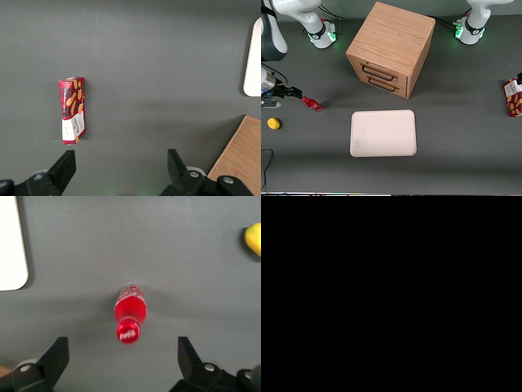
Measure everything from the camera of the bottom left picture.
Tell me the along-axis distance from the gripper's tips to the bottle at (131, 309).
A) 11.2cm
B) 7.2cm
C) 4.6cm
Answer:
A) 11.2cm
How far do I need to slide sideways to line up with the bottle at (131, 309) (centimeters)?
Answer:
0.7cm to the right
